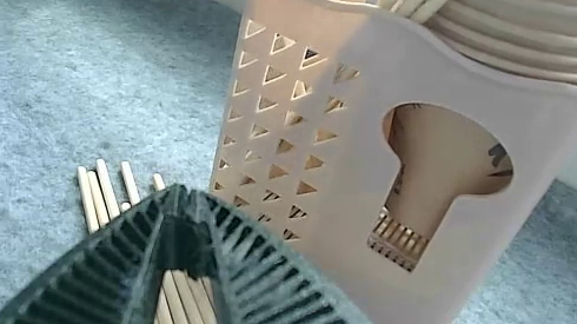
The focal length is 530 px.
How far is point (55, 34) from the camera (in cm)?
47.7
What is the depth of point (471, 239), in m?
0.21
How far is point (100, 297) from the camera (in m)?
0.09
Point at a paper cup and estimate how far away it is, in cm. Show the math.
Position in the image: (452, 158)
Edge pixels: (397, 108), (456, 195)
Span in pixels = sqrt((456 - 397)^2 + (195 - 108)^2) = 105 px
Real span ≈ 4.1 cm
Distance = focal length * real span / span in pixels = 530 * 4.1 / 105 = 20.7 cm
